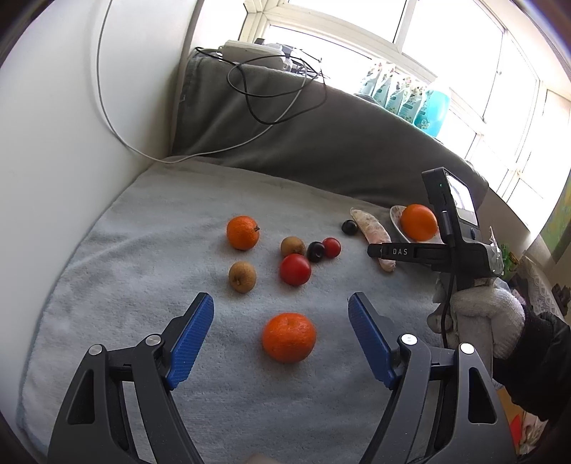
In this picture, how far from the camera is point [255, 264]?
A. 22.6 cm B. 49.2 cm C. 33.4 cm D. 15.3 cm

A

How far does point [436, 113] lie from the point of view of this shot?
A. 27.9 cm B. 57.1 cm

B

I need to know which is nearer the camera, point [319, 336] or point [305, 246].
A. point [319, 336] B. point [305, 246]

A

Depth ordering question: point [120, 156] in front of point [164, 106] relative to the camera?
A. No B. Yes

B

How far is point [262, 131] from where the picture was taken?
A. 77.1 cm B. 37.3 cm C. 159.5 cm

B

